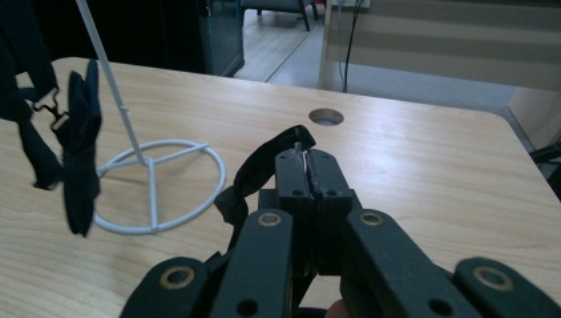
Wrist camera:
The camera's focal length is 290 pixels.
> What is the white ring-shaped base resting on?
A light wood-grain tabletop
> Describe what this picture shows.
A black gripper holds a piece of dark fabric above a light wood-grain table, with a white stand on a round base and more dark fabric with a metal clasp to the left.
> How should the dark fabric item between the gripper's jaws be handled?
Keep a firm but gentle grip on the fabric and move it slowly so that it doesn't snag or slip out.
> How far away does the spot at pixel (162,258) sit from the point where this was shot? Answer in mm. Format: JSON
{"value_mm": 231}
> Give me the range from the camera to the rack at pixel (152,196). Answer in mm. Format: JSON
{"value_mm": 260}
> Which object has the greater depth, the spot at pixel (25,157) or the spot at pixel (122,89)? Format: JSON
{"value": "spot at pixel (122,89)"}
